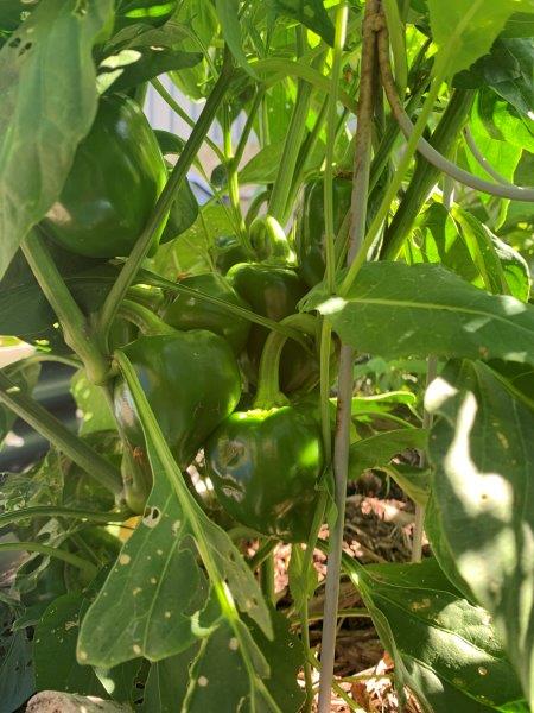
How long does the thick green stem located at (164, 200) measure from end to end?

From one end to the other, the thick green stem located at (164, 200) is roughly 16.2 cm.

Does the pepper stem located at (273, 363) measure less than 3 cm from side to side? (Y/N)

Y.

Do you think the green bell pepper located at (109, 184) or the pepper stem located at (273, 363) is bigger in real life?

Comparing the green bell pepper located at (109, 184) and the pepper stem located at (273, 363), the one that measures more along its longest axis is the green bell pepper.

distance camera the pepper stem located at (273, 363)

The pepper stem located at (273, 363) lies at roughly 65.6 cm from the camera.

